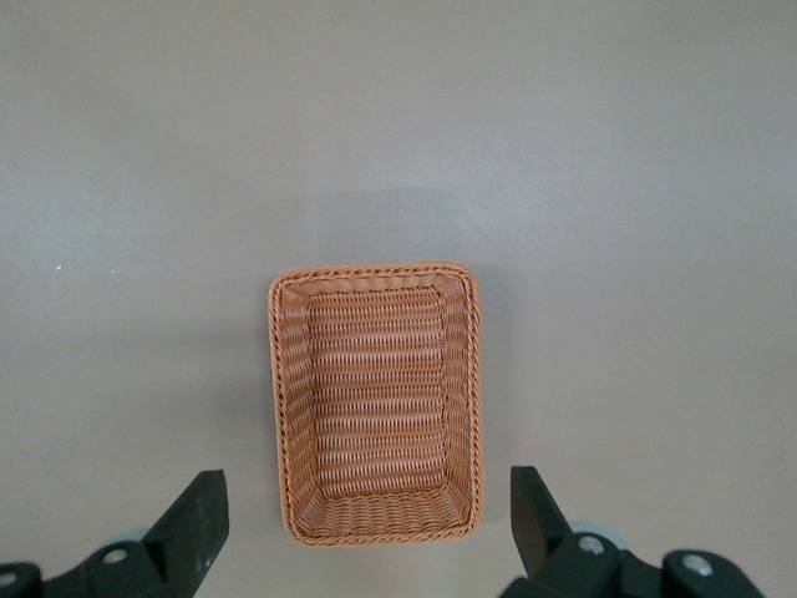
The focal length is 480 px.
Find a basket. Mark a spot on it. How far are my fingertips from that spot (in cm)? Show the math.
Where the fingertips would meet: at (369, 476), depth ≈ 16.4 cm
Basket: at (375, 343), depth ≈ 61.7 cm
Forward = object depth - fingertip depth = 61.7 - 16.4 = 45.3 cm
Right of the fingertips ≈ -2.2 cm
Down from the fingertips ≈ -0.6 cm
Total distance = √(forward² + right² + down²) = √(45.3² + (-2.2)² + (-0.6)²) = 45.4 cm
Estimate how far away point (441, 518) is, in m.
0.596
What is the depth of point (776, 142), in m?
0.604
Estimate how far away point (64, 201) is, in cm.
59.8
